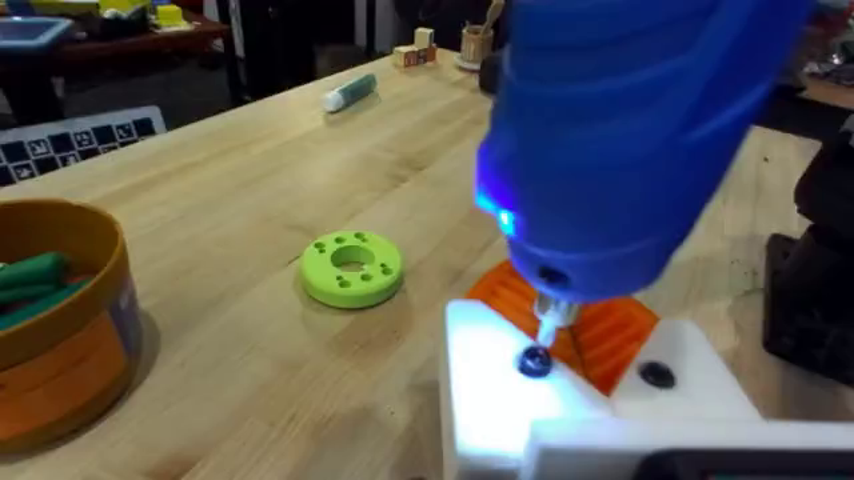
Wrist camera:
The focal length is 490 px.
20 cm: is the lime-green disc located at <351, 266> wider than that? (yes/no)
no
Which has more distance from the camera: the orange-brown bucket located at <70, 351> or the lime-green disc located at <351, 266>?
the lime-green disc
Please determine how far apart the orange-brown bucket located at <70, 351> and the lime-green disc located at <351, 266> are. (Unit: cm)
about 21.9 cm
